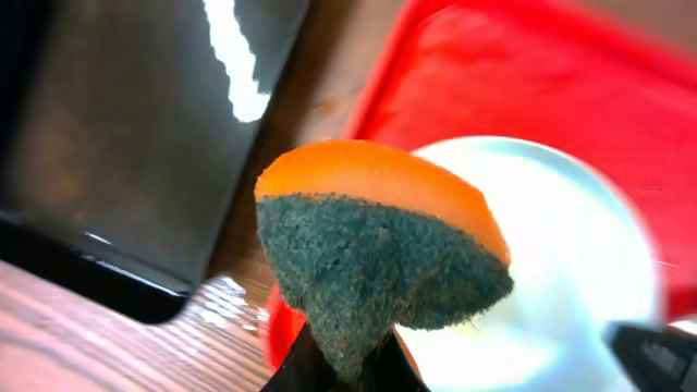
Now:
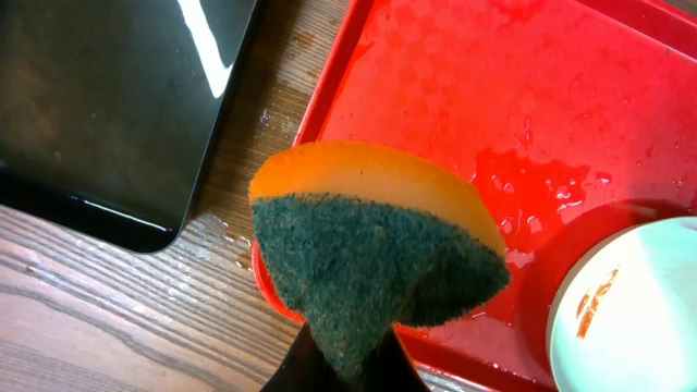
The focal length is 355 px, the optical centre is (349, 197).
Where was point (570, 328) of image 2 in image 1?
out of view
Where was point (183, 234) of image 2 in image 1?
[195, 299]
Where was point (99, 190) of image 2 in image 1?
[115, 250]
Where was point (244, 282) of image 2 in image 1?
[254, 351]
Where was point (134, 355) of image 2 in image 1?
out of view
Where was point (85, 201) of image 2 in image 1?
[97, 262]
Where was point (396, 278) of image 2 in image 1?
on the gripper
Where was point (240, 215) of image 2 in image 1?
[254, 281]
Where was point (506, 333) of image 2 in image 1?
out of view
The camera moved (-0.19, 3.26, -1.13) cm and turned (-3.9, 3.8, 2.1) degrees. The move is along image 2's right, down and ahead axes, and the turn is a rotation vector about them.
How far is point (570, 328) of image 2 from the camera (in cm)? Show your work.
Match in image 1: out of view, so can't triangulate
Estimated depth ~ 28.0 cm
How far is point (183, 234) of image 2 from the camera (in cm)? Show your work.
Match in image 1: (195, 299)
Lens distortion: small
Without the rotation = (195, 299) rotated by (3.9, -3.8, -2.1) degrees = (173, 282)
Shift in y = 282 - 234 = 48 px
Pixels from centre = 282 - 197 = 85 px
Depth = (focal length * move down - pixels from centre * move ahead) / shift = (355 * 3.26 - 85 * (-1.13)) / 48 = (1157.3 - (-96.05)) / 48 = 1253.35 / 48 = 26.1 cm
